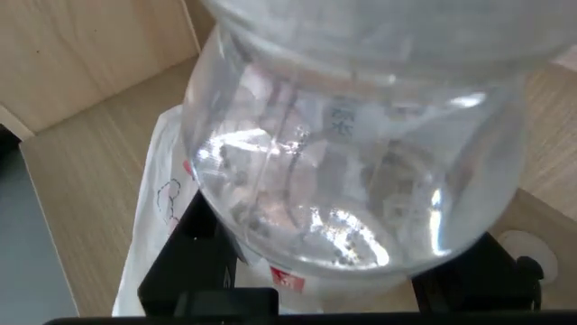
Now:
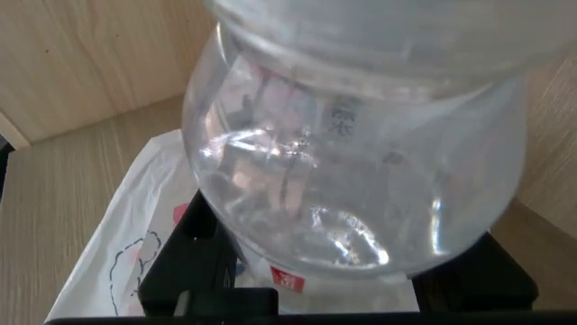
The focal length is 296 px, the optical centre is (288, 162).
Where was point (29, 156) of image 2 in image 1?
[38, 147]
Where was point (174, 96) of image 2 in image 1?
[151, 76]
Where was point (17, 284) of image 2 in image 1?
[76, 236]
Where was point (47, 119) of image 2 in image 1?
[45, 111]
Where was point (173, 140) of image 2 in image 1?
[176, 113]
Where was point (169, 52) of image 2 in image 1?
[142, 38]
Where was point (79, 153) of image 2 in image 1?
[82, 136]
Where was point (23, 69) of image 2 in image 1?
[19, 69]
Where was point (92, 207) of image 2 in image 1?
[111, 176]
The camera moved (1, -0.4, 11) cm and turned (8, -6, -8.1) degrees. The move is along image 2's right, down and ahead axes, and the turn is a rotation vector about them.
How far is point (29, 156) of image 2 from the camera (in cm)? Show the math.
In image 1: (38, 147)
Lens distortion: small
Without the rotation = (38, 147) rotated by (-8, 6, 8.1) degrees = (89, 158)
Parallax in x = 89 - 29 = 60 px
Pixels from centre = 89 - 288 = -199 px
Depth = (focal length × move right - pixels from centre × move ahead) / parallax = (296 × 1 - (-199) × 11) / 60 = (296 - (-2189)) / 60 = 2485 / 60 = 41.4 cm
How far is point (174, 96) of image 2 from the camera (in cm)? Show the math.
In image 1: (151, 76)
Lens distortion: small
Without the rotation = (151, 76) rotated by (-8, 6, 8.1) degrees = (200, 107)
Parallax in x = 200 - 174 = 26 px
Pixels from centre = 200 - 288 = -88 px
Depth = (focal length × move right - pixels from centre × move ahead) / parallax = (296 × 1 - (-88) × 11) / 26 = (296 - (-968)) / 26 = 1264 / 26 = 48.6 cm
